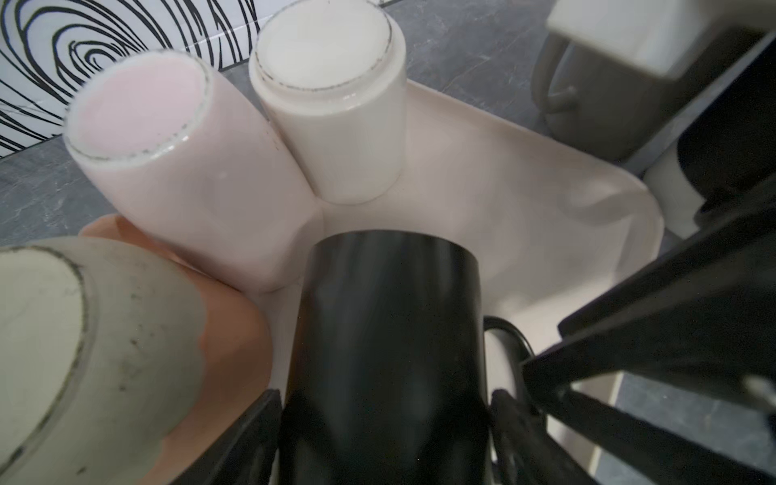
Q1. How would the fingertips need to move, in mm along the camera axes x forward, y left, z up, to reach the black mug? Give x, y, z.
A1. [-19, -1, 9]

